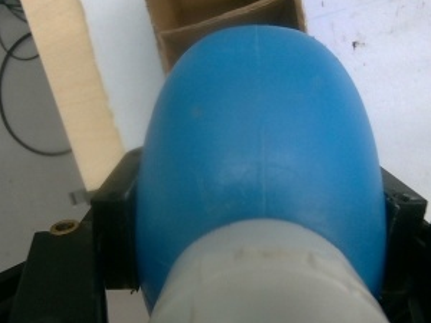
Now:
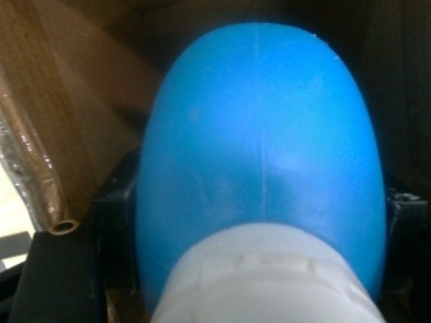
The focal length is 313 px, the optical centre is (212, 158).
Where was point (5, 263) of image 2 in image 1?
hidden
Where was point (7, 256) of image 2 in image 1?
hidden
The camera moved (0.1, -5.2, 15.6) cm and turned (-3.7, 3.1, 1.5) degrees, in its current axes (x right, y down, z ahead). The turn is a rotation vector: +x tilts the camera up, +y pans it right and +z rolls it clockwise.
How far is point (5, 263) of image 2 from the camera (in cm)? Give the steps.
Same point in image 1: hidden, so can't triangulate
Depth by eye ~ 29.2 cm
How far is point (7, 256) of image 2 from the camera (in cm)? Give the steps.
Same point in image 1: hidden, so can't triangulate
Depth by eye ~ 28.9 cm
